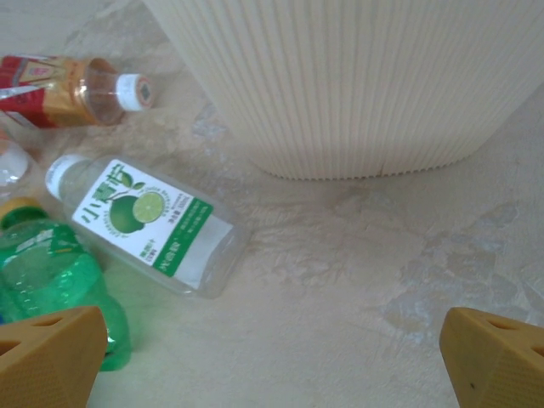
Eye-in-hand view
Input: Compared with the jaws, is the lime-label bottle at (144, 221) on the left or the right?
Output: Left.
Input: In this image, how far are the gripper's fingertips from the green bottle at (51, 280)?
Output: About 17.8 centimetres.
Input: Along the tool's pointing axis, how far past the tip is the lime-label bottle at (144, 221)?
Output: About 12.3 centimetres.
